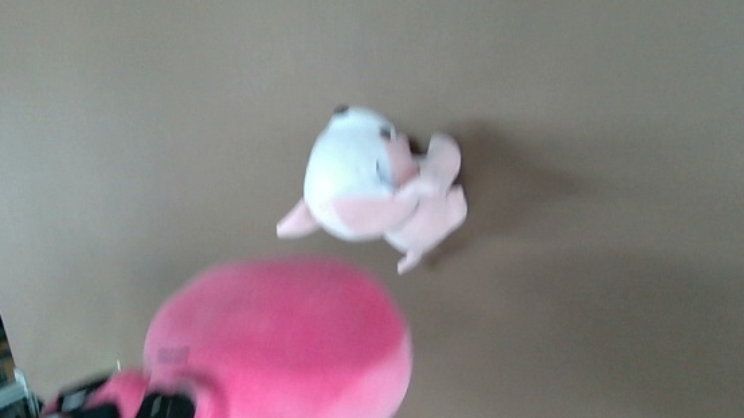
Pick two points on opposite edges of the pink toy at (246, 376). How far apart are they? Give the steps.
True size ≈ 21.3 cm
Endpoints: (102, 388), (410, 363)
Apparent size = √((410 − 102)² + (388 − 363)²) = 309 px
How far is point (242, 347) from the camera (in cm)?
32.3
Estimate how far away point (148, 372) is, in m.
0.35
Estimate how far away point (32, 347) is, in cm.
138.8
